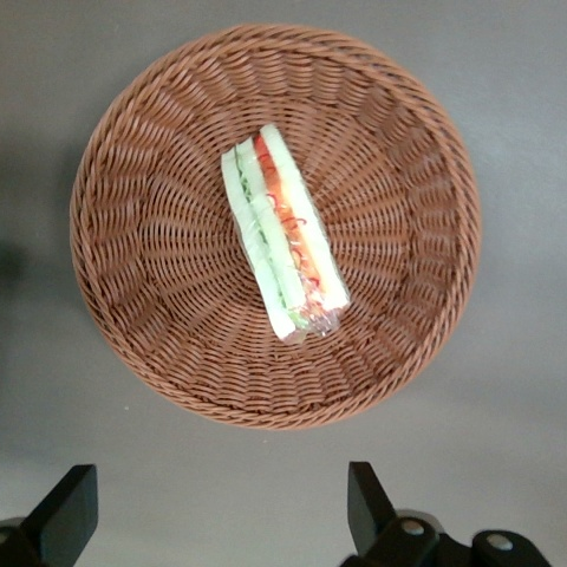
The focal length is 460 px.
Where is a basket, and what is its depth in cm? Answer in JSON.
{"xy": [142, 225], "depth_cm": 36.4}
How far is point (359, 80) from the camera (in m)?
0.304
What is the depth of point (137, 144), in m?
0.326
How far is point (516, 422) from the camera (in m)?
0.436
